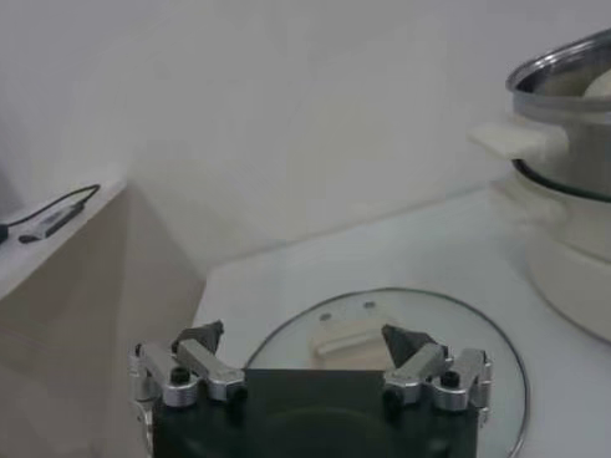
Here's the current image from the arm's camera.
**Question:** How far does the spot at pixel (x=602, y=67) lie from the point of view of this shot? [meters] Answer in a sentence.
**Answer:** The depth of the spot at pixel (x=602, y=67) is 0.421 meters.

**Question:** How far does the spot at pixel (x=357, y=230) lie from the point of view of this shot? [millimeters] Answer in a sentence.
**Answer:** The distance from the camera to the spot at pixel (x=357, y=230) is 680 millimeters.

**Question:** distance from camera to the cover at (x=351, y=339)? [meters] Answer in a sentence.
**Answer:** The cover at (x=351, y=339) has a depth from the camera of 0.387 meters.

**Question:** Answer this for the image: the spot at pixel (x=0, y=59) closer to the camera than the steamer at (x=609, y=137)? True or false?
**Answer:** false

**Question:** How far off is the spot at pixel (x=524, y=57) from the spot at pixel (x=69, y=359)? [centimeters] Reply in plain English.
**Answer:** Straight-line distance, the spot at pixel (x=69, y=359) to the spot at pixel (x=524, y=57): 97.2 centimeters.

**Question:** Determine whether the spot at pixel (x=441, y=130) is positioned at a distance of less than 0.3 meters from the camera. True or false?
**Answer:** false

